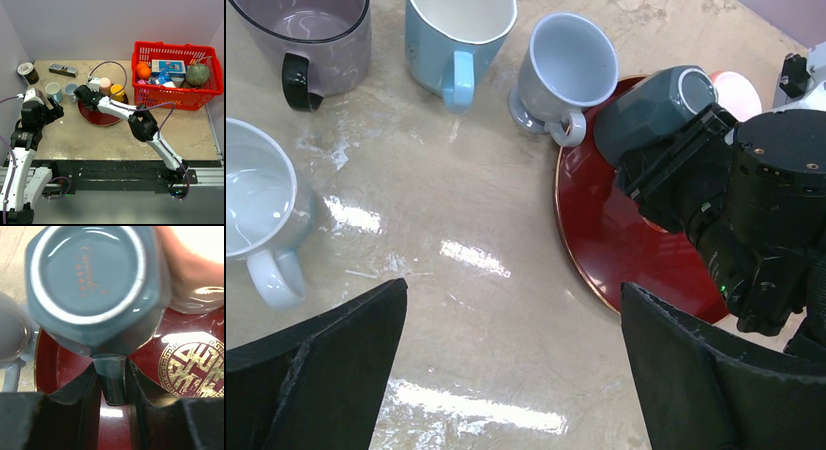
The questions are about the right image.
Projected onto the approach axis, the distance from the fingertips to the plate at <620, 244> comes to 17.9 cm.
Relative to the end effector, the light blue mug at <456, 38> falls on the left.
Taken left-right from the claw, the plate at <620, 244> is located 10.8 cm to the right.
The gripper's remaining advance to be level with the grey-blue mug at <568, 70> is 26.6 cm.
